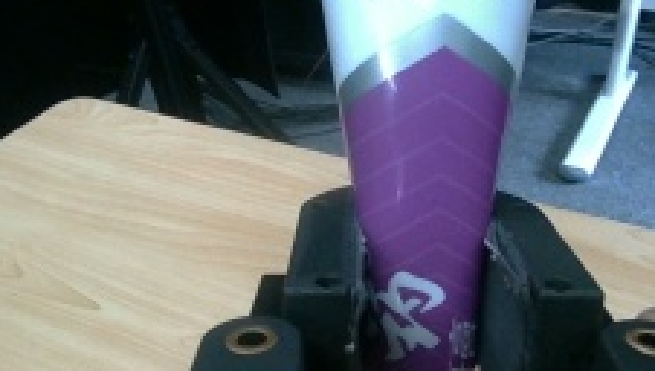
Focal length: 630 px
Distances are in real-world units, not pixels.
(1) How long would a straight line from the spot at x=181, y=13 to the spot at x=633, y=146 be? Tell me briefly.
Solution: Straight line: 1.12 meters.
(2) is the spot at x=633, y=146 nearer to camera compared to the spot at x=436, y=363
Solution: No
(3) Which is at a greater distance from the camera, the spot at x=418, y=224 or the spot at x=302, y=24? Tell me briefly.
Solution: The more distant is the spot at x=302, y=24.
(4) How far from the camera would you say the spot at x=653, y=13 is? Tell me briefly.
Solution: Maybe 1.80 meters.
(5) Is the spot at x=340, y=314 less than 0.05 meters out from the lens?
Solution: No
